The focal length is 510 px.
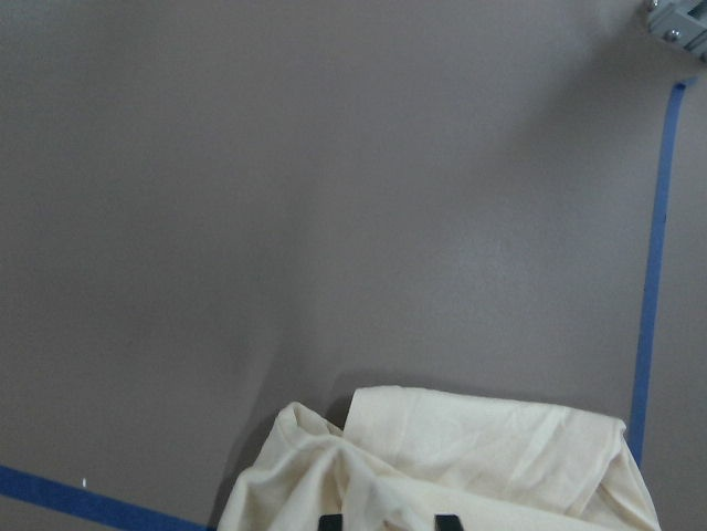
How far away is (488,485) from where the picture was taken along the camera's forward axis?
0.803 ft

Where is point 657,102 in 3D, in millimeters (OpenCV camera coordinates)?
(207, -113, 349)

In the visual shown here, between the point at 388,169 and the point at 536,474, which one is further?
the point at 388,169

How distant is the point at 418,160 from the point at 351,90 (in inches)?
2.15

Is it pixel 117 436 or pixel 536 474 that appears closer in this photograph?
pixel 117 436

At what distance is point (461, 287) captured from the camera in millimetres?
277

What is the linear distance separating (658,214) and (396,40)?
198mm

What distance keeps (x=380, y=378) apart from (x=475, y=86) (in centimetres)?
18.5

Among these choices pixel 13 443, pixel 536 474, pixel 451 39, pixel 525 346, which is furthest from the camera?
pixel 451 39

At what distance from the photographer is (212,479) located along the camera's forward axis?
0.222 m

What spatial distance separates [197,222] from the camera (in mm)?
248

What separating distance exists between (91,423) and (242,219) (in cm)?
11.2

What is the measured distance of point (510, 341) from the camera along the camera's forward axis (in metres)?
0.277

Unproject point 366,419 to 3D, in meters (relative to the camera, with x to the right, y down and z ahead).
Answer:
(0.006, 0.069, 0.236)

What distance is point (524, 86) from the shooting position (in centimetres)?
32.2

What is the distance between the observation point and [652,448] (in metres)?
0.285

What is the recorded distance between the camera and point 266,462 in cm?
22.2

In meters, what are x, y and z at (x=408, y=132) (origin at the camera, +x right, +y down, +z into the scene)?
(0.031, -0.077, 0.292)

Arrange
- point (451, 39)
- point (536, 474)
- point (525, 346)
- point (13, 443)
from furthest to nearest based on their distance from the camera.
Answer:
point (451, 39) > point (525, 346) > point (536, 474) > point (13, 443)

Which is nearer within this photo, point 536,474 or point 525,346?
point 536,474

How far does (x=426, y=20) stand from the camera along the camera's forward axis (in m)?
0.315

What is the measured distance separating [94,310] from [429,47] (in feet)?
0.775

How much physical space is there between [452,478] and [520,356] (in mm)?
76
